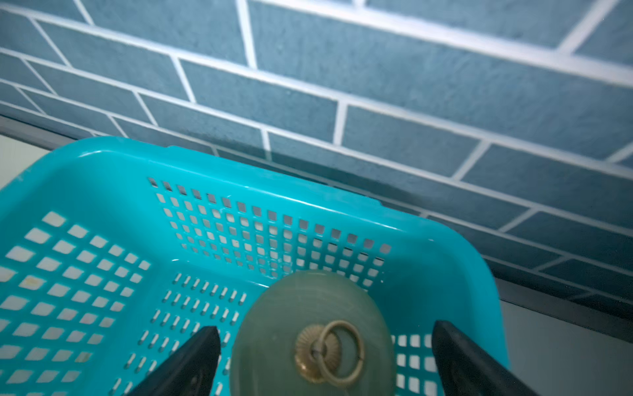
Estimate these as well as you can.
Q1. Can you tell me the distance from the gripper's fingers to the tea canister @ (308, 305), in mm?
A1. 22 millimeters

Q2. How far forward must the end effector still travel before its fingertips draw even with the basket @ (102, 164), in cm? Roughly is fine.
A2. 7 centimeters

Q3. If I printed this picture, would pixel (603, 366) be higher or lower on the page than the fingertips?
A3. Lower

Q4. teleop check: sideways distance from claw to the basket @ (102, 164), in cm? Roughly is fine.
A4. Left by 14 centimeters

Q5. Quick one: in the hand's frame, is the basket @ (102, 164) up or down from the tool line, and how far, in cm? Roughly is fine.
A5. Up by 5 centimeters

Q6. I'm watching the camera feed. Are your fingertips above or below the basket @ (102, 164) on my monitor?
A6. Below

